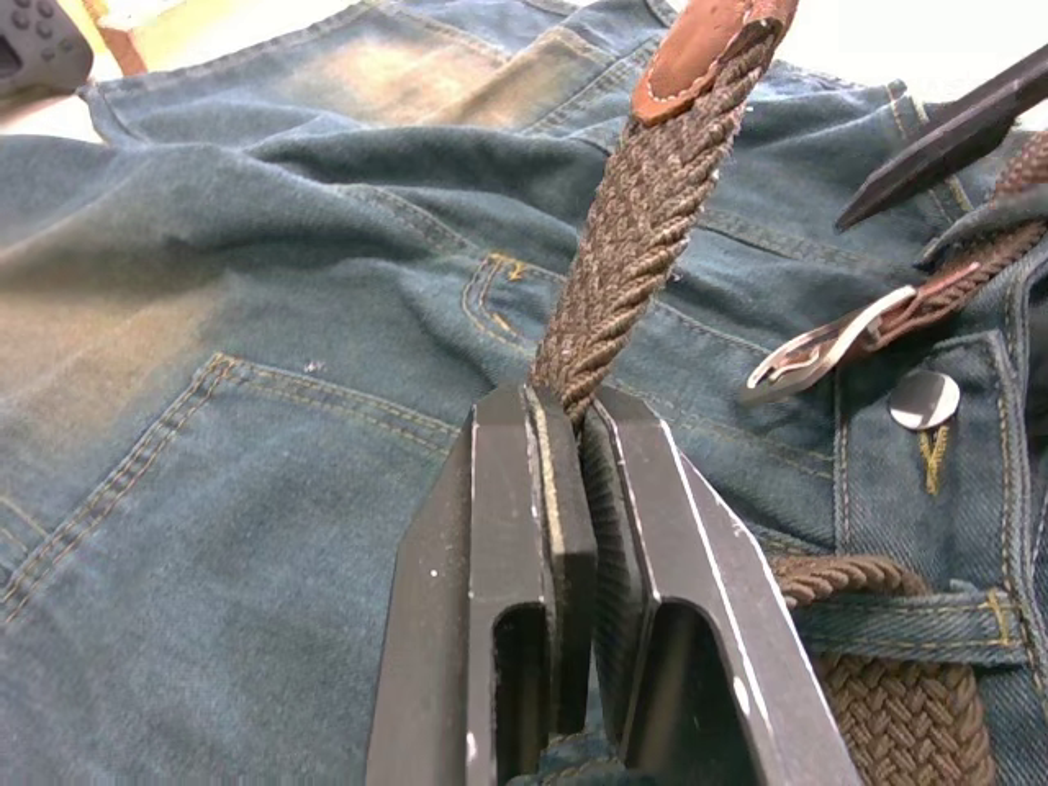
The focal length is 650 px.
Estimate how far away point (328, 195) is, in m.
0.27
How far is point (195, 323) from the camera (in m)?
0.27
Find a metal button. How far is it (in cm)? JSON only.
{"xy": [926, 398], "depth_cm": 17.7}
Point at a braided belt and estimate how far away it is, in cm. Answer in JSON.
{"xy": [639, 246], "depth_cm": 9.2}
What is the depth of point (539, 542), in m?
0.06
